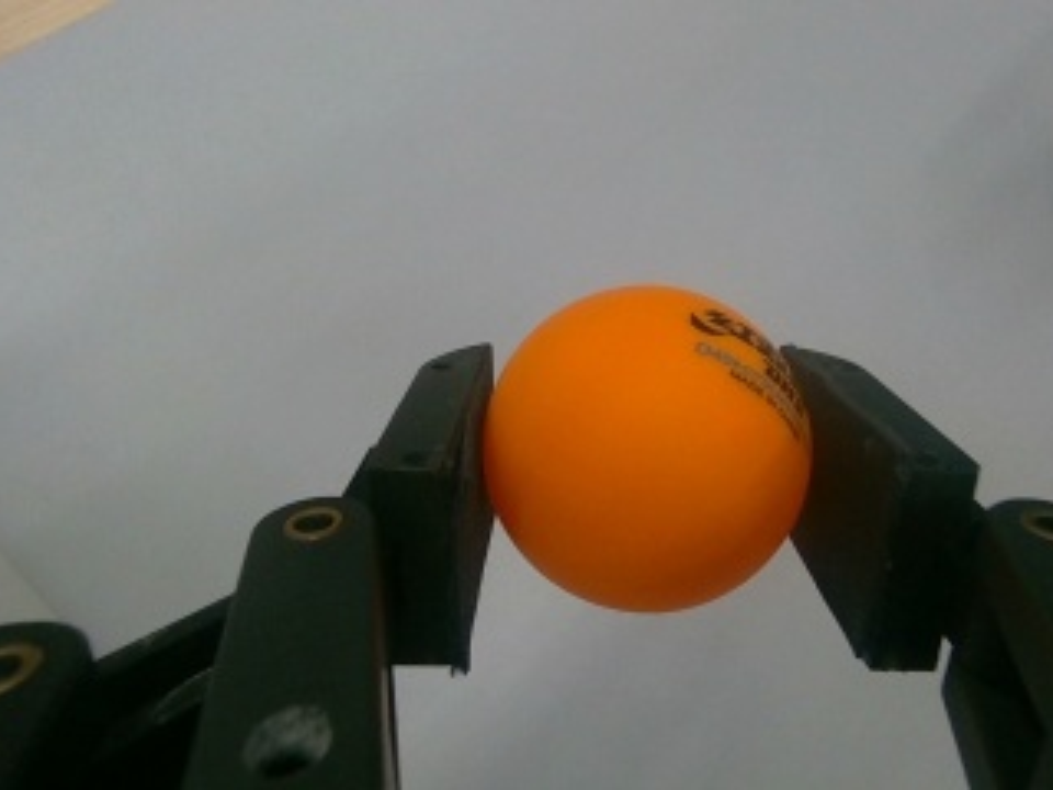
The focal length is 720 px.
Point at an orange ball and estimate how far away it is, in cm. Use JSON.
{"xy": [646, 422], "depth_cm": 7.9}
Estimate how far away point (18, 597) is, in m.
0.191
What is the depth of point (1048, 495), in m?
0.241
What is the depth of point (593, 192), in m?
0.273
